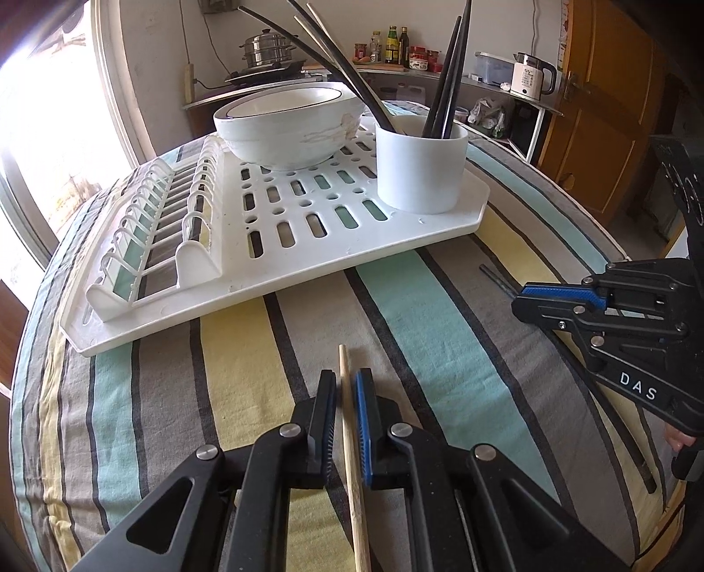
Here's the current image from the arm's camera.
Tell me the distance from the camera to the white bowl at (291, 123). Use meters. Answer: 0.175
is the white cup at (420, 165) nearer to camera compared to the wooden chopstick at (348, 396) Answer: Nope
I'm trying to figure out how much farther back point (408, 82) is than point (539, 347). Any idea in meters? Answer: 0.927
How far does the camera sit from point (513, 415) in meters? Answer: 0.115
